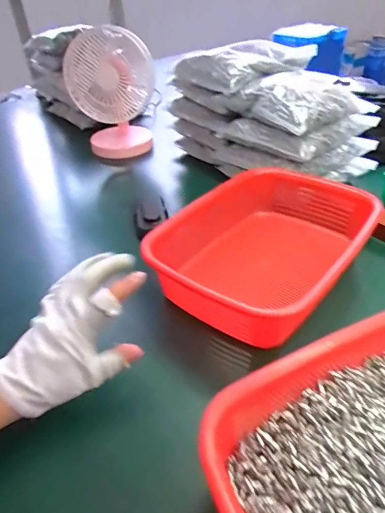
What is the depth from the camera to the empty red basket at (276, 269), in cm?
50.5
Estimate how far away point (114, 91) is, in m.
0.779
